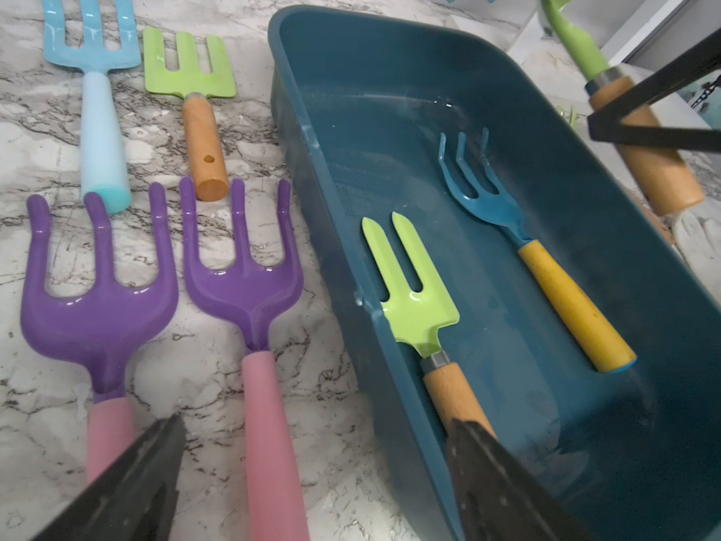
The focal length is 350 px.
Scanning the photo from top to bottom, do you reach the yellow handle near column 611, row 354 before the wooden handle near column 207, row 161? no
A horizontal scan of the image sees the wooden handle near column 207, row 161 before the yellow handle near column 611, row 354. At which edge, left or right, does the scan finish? right
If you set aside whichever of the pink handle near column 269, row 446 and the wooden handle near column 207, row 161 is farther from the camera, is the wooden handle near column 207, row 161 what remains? no
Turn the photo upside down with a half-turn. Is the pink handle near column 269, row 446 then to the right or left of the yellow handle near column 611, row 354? right
